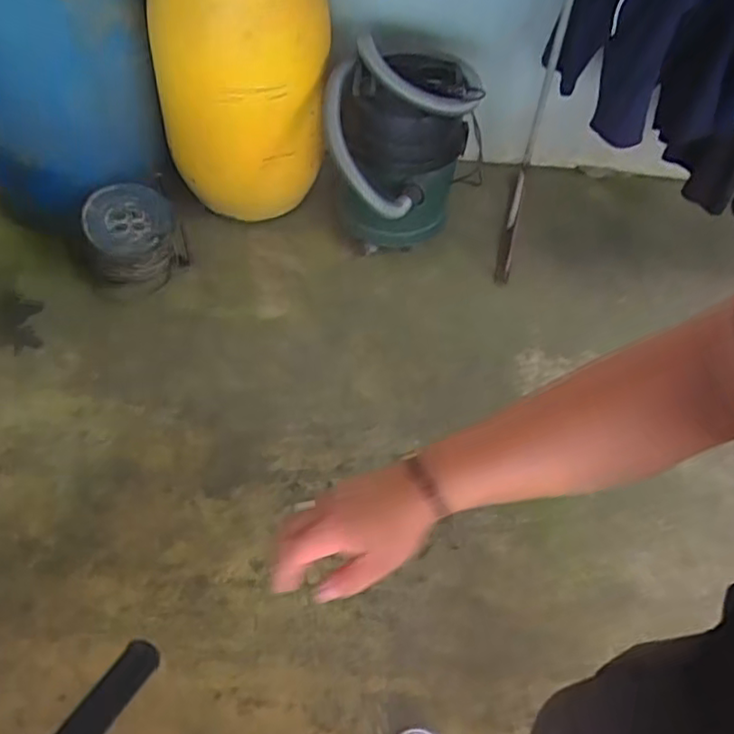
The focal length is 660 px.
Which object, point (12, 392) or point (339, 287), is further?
point (339, 287)

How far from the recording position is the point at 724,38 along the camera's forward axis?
1.47 m

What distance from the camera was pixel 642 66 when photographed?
1547 millimetres

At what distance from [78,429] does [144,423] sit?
0.487 ft

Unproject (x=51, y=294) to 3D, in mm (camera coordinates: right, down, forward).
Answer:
(-812, -188, 1701)

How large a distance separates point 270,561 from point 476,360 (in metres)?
0.81

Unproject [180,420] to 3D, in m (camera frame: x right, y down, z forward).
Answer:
(-0.458, 0.132, 1.620)

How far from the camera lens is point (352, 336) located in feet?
6.23

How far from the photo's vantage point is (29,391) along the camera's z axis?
1639 mm

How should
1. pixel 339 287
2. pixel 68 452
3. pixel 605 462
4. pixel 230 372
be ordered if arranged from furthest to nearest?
pixel 339 287
pixel 230 372
pixel 68 452
pixel 605 462

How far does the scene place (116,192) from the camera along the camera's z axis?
1.75m

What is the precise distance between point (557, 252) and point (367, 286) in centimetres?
61.3

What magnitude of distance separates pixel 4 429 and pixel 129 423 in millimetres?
297

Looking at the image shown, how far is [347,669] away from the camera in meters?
1.32

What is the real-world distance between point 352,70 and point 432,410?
0.91 m

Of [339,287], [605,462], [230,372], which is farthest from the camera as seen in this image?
[339,287]

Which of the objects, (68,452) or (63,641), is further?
(68,452)

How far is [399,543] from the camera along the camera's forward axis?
520mm

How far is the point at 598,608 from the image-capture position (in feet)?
4.70

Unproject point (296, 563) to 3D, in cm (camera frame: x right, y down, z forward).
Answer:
(-5.6, 15.6, 52.5)

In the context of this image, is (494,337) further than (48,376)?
Yes

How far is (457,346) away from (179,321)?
770 mm

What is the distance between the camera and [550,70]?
1735mm
